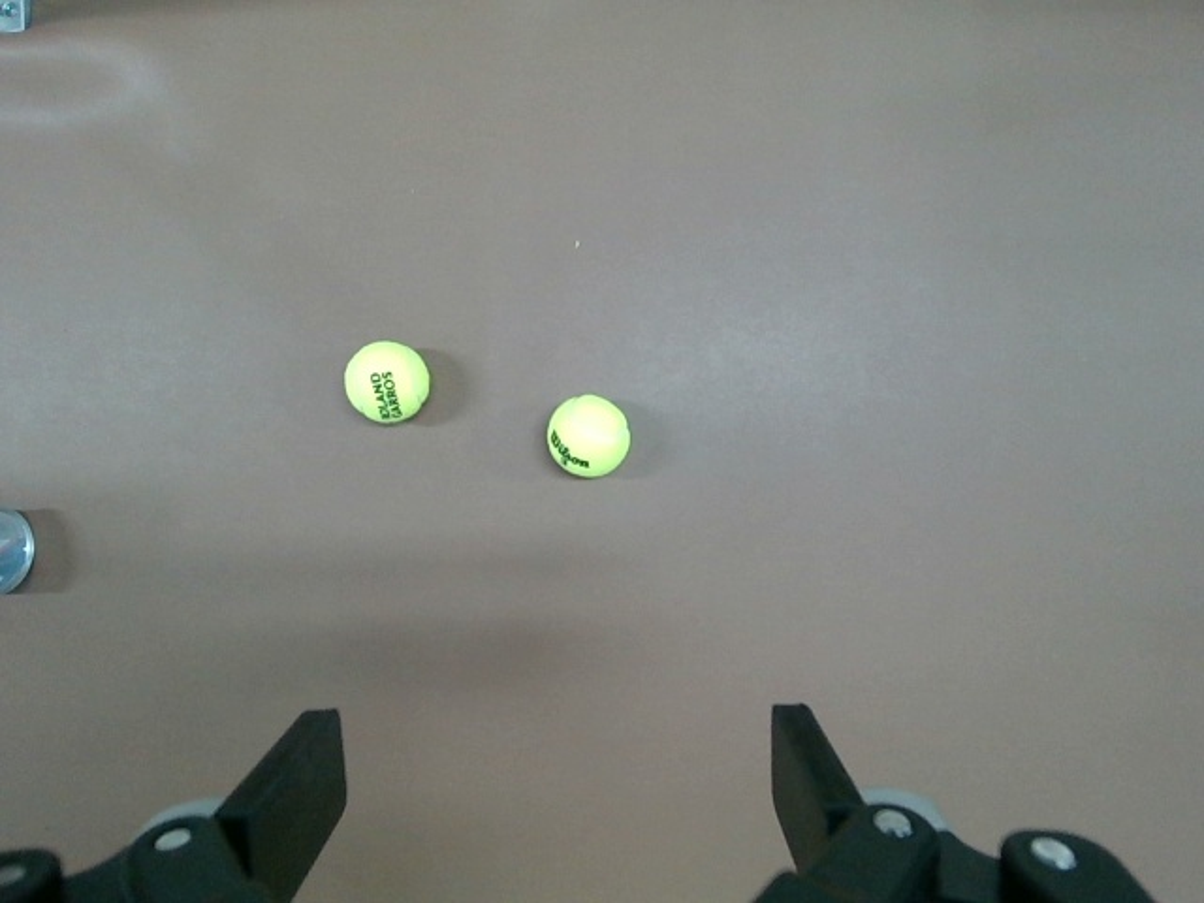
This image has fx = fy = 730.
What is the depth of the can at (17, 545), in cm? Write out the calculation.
Actual size ~ 6.5 cm
Edge pixels: (17, 512), (17, 586)
Size in the image = 586 - 512 = 74 px
Depth = focal length * actual size / size in the image = 730 * 6.5 / 74 = 64.1 cm
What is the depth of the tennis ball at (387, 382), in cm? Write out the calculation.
Actual size ~ 6.5 cm
Edge pixels: (352, 358), (420, 404)
Size in the image = sqrt((420 - 352)**2 + (404 - 358)**2) = 82 px
Depth = focal length * actual size / size in the image = 730 * 6.5 / 82 = 57.9 cm
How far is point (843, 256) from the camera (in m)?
0.632
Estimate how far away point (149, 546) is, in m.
0.650
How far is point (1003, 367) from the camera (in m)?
0.630
